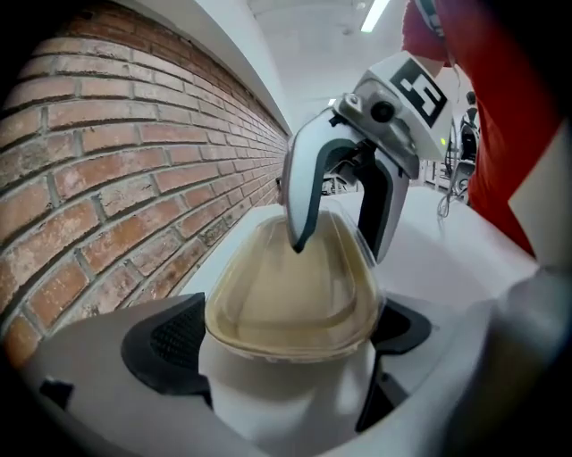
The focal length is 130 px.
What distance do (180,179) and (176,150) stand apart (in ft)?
0.265

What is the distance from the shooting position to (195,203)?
326mm

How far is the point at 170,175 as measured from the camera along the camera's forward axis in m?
0.247

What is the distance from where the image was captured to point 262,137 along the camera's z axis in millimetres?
958

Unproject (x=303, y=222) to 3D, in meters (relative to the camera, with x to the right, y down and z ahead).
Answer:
(0.014, -0.005, 0.114)

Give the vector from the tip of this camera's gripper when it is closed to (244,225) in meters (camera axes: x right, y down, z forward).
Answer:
(-0.120, -0.061, 0.232)

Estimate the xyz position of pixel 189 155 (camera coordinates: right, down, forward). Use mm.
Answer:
(-275, -203, 301)

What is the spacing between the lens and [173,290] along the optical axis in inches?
8.89

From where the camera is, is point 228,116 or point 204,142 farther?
point 228,116

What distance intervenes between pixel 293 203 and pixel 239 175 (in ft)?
1.844

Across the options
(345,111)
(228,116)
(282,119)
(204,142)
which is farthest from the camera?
(282,119)

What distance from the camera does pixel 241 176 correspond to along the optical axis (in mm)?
597

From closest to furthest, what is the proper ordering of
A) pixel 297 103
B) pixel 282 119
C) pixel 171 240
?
pixel 171 240 < pixel 282 119 < pixel 297 103

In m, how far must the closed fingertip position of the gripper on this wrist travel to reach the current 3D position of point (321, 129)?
0.145

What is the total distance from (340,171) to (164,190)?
0.347 meters

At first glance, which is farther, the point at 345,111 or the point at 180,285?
the point at 180,285

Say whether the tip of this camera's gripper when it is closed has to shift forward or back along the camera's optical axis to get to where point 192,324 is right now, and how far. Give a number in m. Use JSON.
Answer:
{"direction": "back", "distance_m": 0.056}

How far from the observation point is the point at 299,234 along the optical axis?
11.5cm

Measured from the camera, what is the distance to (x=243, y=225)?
0.343 meters

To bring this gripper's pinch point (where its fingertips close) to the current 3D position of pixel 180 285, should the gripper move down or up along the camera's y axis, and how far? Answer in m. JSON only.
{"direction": "down", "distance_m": 0.078}

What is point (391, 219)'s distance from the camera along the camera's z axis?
11.7 centimetres

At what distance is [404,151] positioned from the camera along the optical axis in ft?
0.339

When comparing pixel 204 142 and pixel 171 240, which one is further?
pixel 204 142

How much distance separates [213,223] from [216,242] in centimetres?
6.1

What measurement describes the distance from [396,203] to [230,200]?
1.684 feet

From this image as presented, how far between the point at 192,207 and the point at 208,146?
0.233 meters

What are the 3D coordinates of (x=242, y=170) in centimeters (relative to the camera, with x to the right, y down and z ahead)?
(-21.8, -28.4, 61.0)
